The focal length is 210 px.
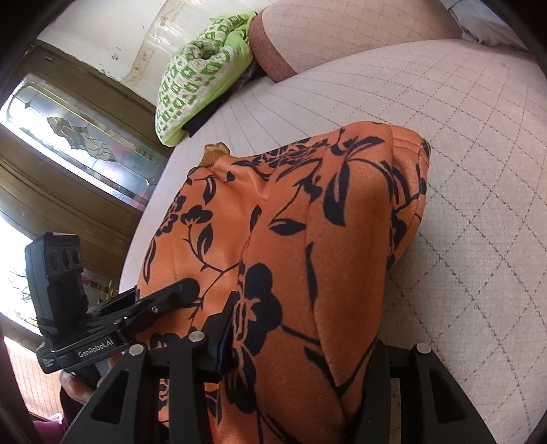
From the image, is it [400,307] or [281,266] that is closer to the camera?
[281,266]

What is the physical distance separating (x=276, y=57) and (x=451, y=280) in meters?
0.547

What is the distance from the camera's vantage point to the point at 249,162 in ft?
0.607

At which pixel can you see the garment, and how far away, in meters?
(308, 239), 0.065 meters

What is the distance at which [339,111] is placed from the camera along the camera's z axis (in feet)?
0.693

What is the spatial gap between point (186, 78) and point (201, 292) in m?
0.512

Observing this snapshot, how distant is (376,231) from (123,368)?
0.336 feet

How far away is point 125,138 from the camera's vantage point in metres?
0.881

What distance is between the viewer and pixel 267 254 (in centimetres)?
7.2

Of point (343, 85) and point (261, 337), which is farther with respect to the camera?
point (343, 85)

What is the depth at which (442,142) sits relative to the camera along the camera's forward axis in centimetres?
11.8

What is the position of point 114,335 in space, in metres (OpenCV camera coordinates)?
(-0.104, 0.062, 0.097)

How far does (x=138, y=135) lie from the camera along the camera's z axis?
3.043 feet

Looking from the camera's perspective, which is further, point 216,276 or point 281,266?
point 216,276

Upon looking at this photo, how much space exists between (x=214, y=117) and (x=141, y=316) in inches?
23.45

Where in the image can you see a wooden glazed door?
(68,154)

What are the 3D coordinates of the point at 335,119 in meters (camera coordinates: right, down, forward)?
(0.069, -0.139, 0.210)

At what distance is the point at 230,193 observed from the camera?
6.66 inches

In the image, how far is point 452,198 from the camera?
0.104m
